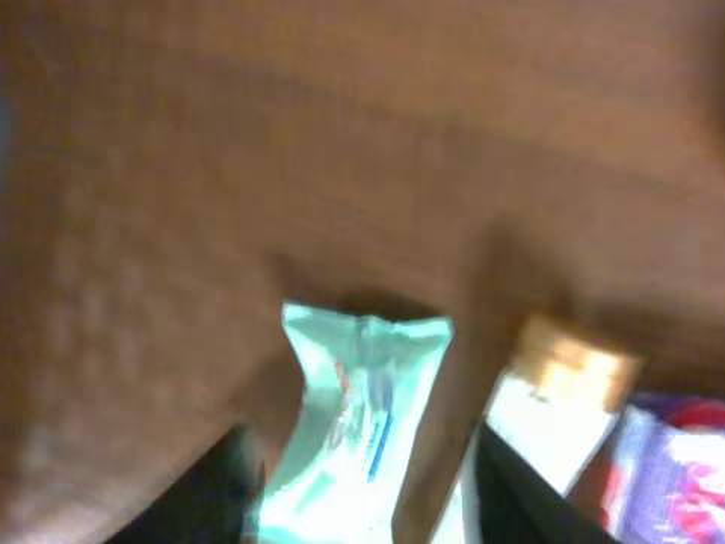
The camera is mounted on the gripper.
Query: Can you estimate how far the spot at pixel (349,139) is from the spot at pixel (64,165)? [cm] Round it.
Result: Around 16 cm
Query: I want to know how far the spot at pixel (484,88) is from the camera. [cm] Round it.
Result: Around 24 cm
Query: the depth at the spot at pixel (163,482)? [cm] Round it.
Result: Around 27 cm
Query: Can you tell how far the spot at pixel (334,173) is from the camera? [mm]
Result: Around 252 mm
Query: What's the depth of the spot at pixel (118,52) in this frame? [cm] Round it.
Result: Around 26 cm
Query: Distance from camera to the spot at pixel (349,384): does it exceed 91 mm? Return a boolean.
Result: True
